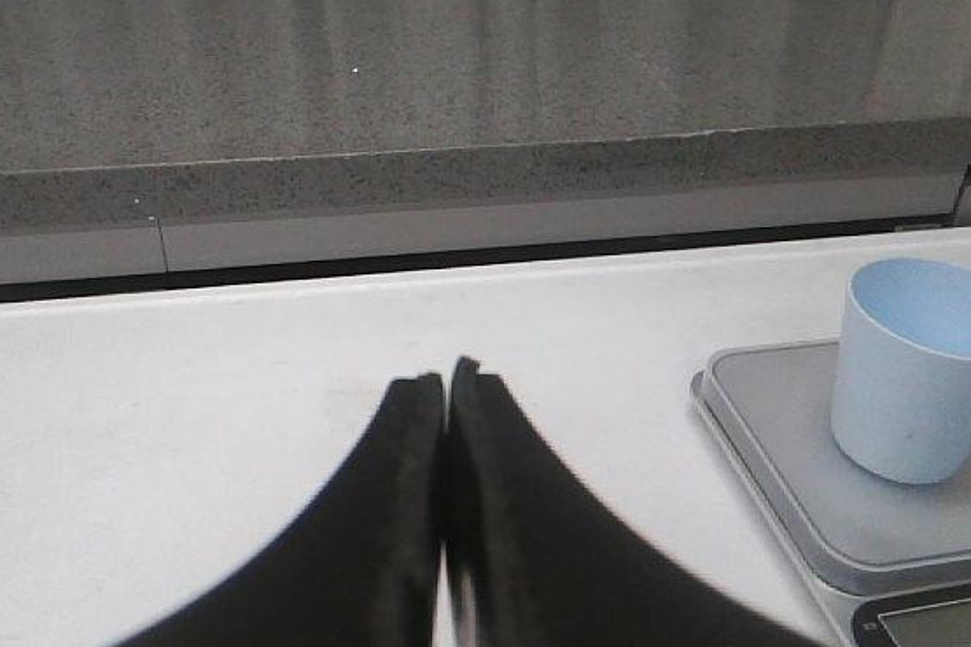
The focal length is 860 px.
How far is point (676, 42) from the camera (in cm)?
75.4
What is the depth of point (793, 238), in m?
0.66
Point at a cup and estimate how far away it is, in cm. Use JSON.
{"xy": [919, 369], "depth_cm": 34.9}
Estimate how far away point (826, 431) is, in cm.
42.1
